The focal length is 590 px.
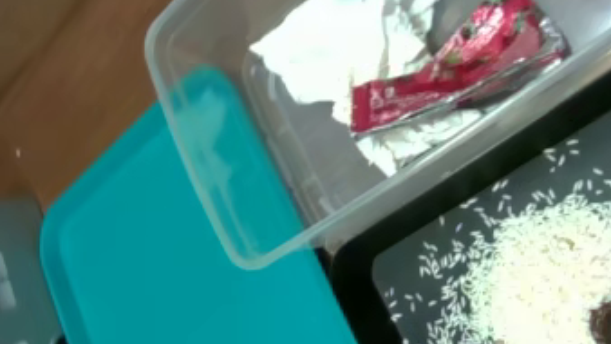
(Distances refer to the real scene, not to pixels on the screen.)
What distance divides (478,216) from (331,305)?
12.9cm

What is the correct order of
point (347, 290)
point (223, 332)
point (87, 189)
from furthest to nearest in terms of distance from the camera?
point (87, 189)
point (223, 332)
point (347, 290)

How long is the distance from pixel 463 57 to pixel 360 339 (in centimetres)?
19.8

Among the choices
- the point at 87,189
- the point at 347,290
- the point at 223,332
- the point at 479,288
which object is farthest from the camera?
the point at 87,189

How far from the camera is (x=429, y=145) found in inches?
14.47

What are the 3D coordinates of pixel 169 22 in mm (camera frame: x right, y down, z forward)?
(-89, -97, 398)

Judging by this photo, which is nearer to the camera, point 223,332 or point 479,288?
point 479,288

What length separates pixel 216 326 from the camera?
49.4 centimetres

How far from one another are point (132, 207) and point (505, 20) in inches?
14.67

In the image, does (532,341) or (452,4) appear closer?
(532,341)

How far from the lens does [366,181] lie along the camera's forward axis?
16.52 inches

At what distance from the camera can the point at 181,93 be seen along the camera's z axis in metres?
0.41

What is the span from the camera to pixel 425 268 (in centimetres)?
39.0

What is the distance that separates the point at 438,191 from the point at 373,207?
75 mm

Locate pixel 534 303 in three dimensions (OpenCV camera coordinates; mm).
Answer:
(140, 80, 345)

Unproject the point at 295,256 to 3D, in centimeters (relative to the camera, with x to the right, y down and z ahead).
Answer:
(-0.7, 6.5, 45.3)

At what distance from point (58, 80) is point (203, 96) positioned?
284mm

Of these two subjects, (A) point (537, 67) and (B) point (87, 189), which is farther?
(B) point (87, 189)

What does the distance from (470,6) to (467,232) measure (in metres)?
0.15

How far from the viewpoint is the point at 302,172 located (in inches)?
17.76

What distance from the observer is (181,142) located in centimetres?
38.2

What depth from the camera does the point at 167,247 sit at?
0.53 m

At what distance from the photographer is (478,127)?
30.7cm
